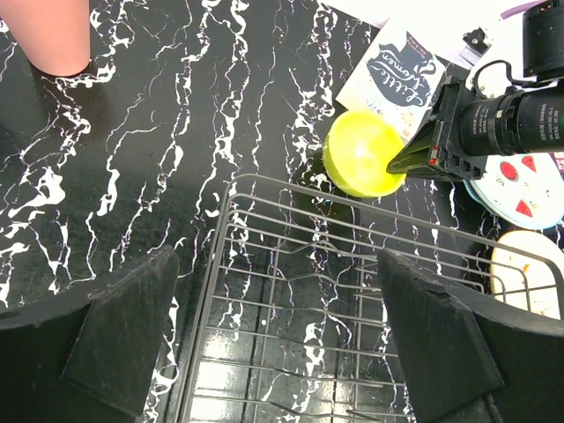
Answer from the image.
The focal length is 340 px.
- In terms of distance from the camera, does the point at x=137, y=306 exceed the point at x=482, y=272? Answer yes or no.
- No
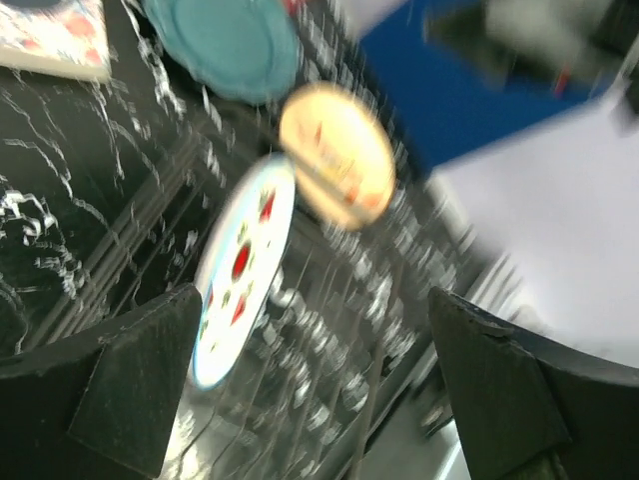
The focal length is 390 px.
- In terms of distance from the camera, does the point at x=445, y=463 exceed the point at x=159, y=17? Answer yes or no.
- Yes
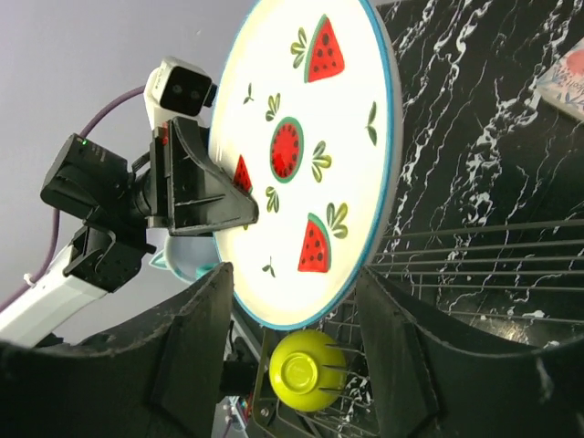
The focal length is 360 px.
- In terms of distance from the camera, does the point at x=201, y=219 exceed the point at x=159, y=45? Answer yes or no.
- No
